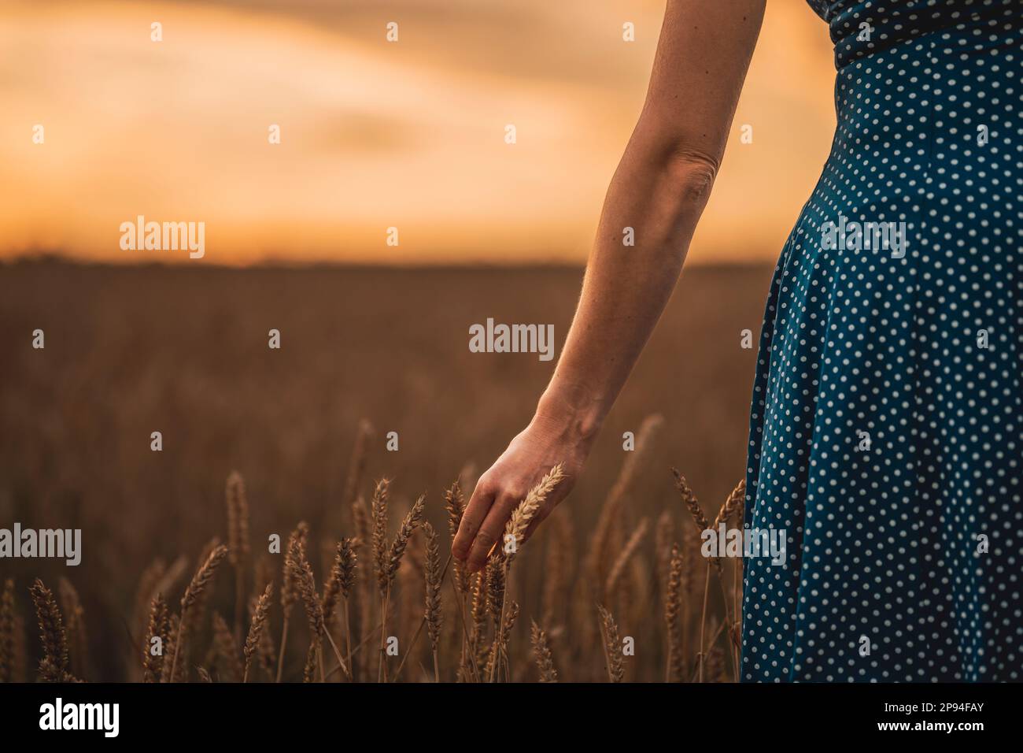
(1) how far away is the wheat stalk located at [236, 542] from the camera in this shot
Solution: Around 1.36 meters.
